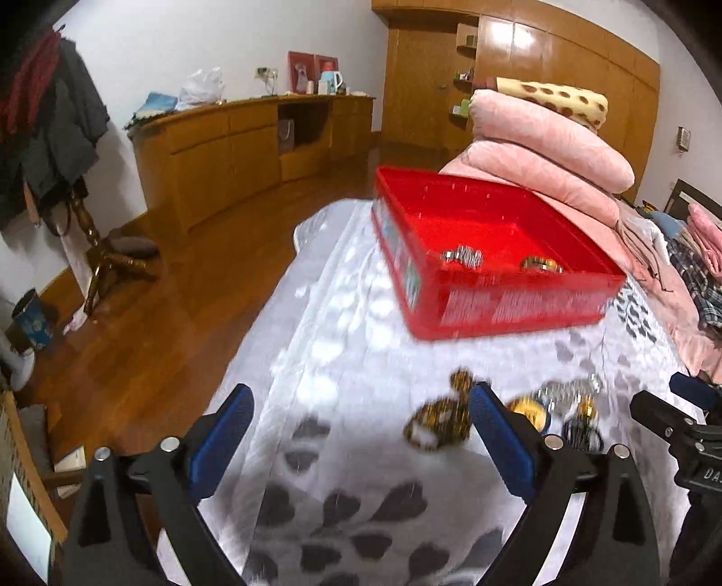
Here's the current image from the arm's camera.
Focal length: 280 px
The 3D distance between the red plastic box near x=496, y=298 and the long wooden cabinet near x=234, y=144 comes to one hundred fifty-three centimetres.
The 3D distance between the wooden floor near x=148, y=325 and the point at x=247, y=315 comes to forty-two centimetres.
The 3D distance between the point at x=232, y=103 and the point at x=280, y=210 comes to sixty-nine centimetres.
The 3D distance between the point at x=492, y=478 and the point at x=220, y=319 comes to ninety-three centimetres.
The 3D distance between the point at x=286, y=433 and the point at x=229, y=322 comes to eighty-two centimetres.
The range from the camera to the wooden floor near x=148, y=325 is eighty-two centimetres.
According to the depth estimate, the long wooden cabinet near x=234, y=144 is one hundred eighteen centimetres from the camera.
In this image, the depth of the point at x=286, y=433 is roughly fourteen centimetres.
